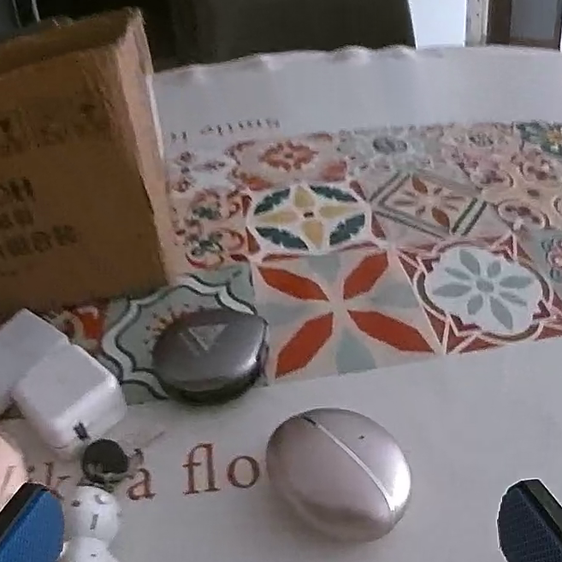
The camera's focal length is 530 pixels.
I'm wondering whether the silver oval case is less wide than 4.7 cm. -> no
